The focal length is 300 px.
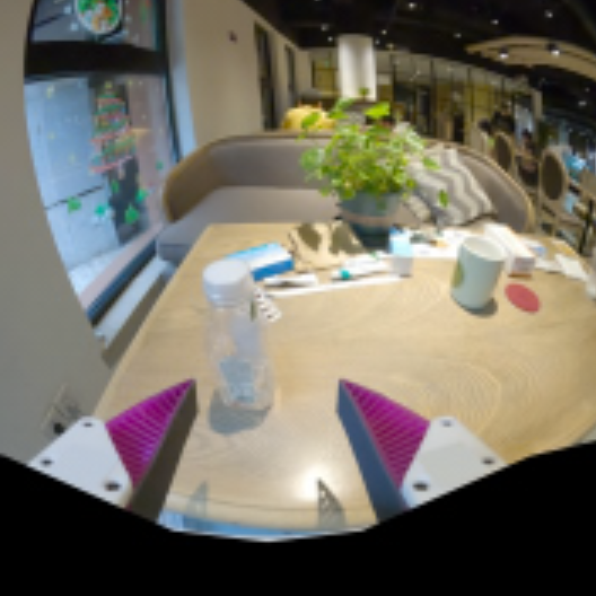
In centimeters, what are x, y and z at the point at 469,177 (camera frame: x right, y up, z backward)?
(89.6, 58.4, -123.6)

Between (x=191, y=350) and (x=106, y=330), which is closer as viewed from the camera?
(x=191, y=350)

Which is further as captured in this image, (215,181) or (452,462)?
(215,181)

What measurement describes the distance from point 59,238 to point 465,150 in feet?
6.646

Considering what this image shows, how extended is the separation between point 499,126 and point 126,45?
4.415 meters

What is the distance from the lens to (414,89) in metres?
4.664

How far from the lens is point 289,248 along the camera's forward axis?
1.829ft

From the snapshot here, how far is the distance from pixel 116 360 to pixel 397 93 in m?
6.500

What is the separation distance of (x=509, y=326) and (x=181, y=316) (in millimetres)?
530

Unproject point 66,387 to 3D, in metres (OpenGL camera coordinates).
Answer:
(-0.688, -0.295, -0.659)

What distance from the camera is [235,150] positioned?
141.7 cm

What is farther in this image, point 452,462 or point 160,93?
point 160,93

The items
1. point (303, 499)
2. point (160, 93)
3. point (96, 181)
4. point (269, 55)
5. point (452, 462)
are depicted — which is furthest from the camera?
point (269, 55)

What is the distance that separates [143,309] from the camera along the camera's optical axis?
3.714 ft

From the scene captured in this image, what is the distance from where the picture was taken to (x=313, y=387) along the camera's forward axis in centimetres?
33.0

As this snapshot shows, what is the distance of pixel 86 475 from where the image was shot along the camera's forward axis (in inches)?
2.35

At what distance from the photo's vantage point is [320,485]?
23.3 cm

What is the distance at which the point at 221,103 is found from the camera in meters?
1.914

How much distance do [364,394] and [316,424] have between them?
0.173 meters

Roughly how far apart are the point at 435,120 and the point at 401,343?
21.548 feet

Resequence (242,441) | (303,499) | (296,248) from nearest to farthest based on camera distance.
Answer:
(303,499), (242,441), (296,248)

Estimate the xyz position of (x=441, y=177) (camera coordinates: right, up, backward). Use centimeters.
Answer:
(71.7, 56.2, -123.2)

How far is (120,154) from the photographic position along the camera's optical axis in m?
1.063
